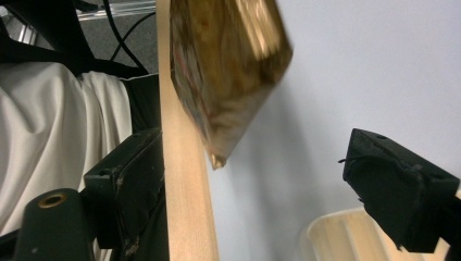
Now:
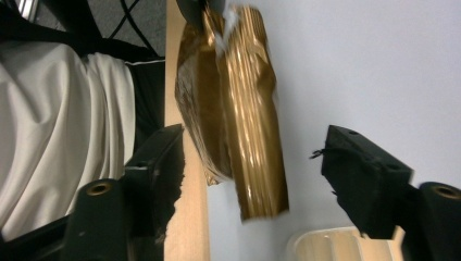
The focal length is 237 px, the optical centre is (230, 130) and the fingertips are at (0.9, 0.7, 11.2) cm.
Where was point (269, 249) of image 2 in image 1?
[283, 244]
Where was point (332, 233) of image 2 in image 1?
[345, 215]
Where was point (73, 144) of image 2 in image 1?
[69, 154]
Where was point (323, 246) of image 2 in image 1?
[338, 229]
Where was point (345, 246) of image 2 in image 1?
[360, 229]
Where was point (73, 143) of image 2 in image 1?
[69, 151]
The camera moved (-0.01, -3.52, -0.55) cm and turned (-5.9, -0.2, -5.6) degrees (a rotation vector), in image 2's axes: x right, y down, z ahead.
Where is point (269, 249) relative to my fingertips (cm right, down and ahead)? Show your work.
Match in image 1: (283, 244)
Lens distortion: small
With the camera's turn undone = (283, 244) rotated by (5.9, 0.2, 5.6) degrees = (272, 220)
Shift in y = 220 - 249 = -29 px
Pixels from centre = 220 - 130 = 90 px
Depth = (focal length × move down - pixels from centre × move ahead) / shift = (237 × (-3.52) - 90 × (-0.55)) / (-29) = (-834.24 - (-49.5)) / (-29) = -784.74 / (-29) = 27.1 cm
Right of the camera ≈ 4.5 cm
Down from the camera ≈ 13.8 cm
From the fingertips = (right, down, depth) - fingertips = (4.5, 13.8, 27.1) - (0.9, 0.7, 11.2) = (3.6, 13.1, 15.9) cm
Would closing now pinch that exact spot? no
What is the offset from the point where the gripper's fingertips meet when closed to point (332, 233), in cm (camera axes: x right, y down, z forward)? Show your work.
Match in image 1: (345, 215)
Lens distortion: small
With the camera's turn undone = (345, 215) rotated by (5.9, 0.2, 5.6) degrees = (335, 199)
Shift in y = 199 - 233 = -34 px
Pixels from centre = 199 - 130 = 69 px
Depth = (focal length × move down - pixels from centre × move ahead) / shift = (237 × (-3.52) - 69 × (-0.55)) / (-34) = (-834.24 - (-37.95)) / (-34) = -796.29 / (-34) = 23.4 cm
Right of the camera ≈ 10.2 cm
Down from the camera ≈ 10.3 cm
From the fingertips = (right, down, depth) - fingertips = (10.2, 10.3, 23.4) - (0.9, 0.7, 11.2) = (9.3, 9.6, 12.2) cm
Would closing now pinch that exact spot? no
